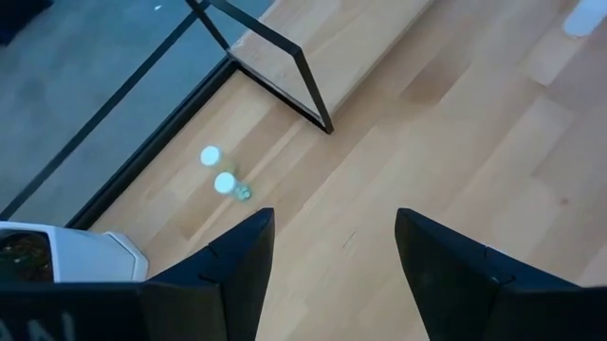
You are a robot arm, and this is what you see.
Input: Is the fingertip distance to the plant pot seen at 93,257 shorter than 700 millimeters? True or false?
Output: true
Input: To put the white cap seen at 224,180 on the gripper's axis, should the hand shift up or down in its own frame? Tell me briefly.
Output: Go down.
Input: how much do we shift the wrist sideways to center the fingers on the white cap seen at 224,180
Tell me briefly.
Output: 113 millimeters to the left, approximately.
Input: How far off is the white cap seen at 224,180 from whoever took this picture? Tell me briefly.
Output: Around 380 millimeters.
